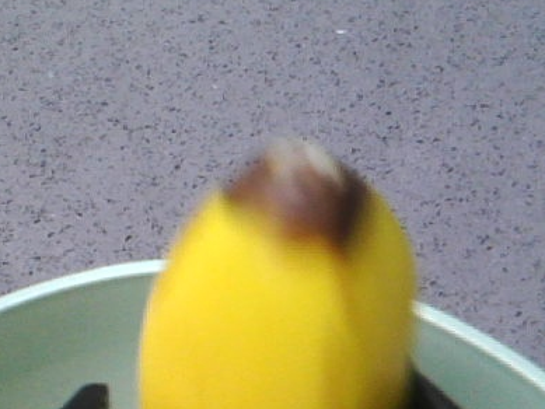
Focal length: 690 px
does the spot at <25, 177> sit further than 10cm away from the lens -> yes
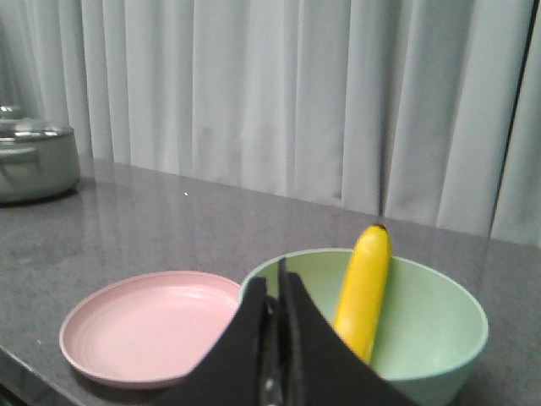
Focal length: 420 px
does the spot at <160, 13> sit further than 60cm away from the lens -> yes
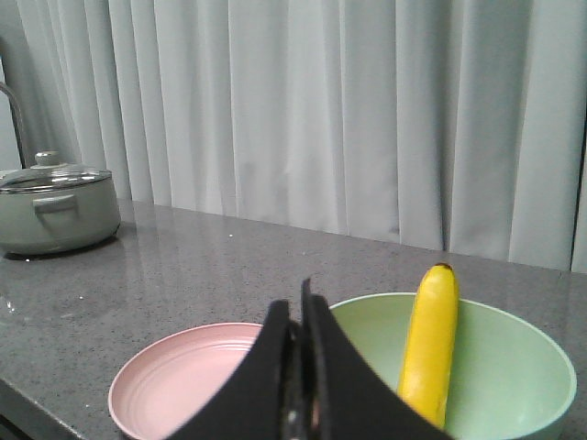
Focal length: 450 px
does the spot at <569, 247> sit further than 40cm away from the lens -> yes
